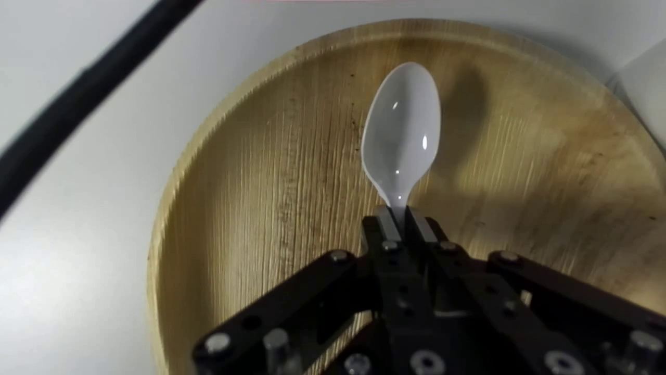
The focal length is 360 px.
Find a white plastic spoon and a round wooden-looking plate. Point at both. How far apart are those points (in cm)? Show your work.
White plastic spoon: at (403, 125), depth: about 16.8 cm
Round wooden-looking plate: at (249, 183), depth: about 19.6 cm
Difference across the image: about 8.3 cm
Depth difference = 19.6 - 16.8 = 2.8 cm
Straight-line distance = sqrt(difference across the image^2 + depth difference^2) = sqrt(8.3^2 + 2.8^2) = 8.8 cm
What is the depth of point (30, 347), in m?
0.21
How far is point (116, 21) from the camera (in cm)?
20.9
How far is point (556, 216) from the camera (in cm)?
18.1
